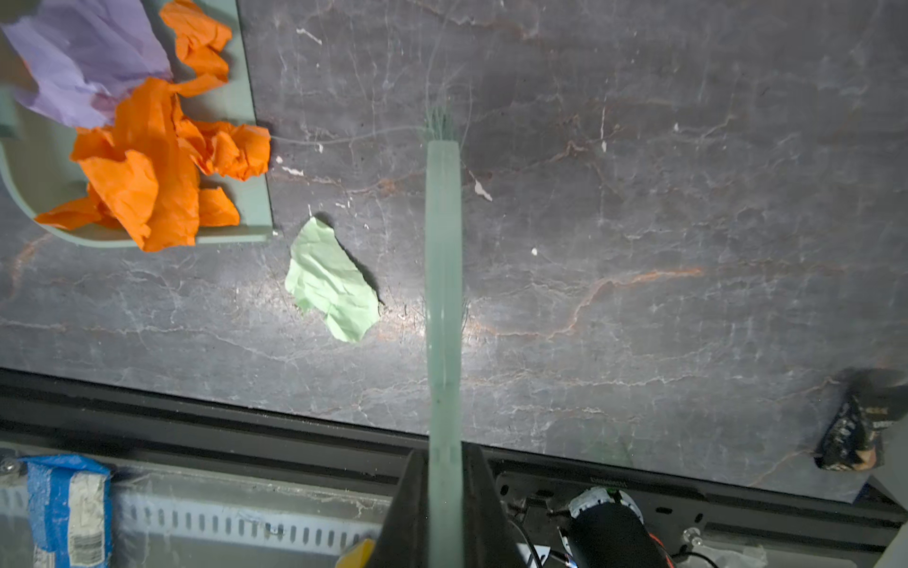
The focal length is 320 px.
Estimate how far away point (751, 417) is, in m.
0.269
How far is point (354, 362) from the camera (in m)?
0.243
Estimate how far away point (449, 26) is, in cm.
19.0
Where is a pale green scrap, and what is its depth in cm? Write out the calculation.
Pixel: (334, 284)
Opposite edges: (296, 237), (366, 332)
Size in the image = √((366 − 296)² + (332 − 237)²) = 118 px
Real size ≈ 7.9 cm
Distance from the camera = focal length × real size / size in the image = 320 × 7.9 / 118 = 21.4 cm
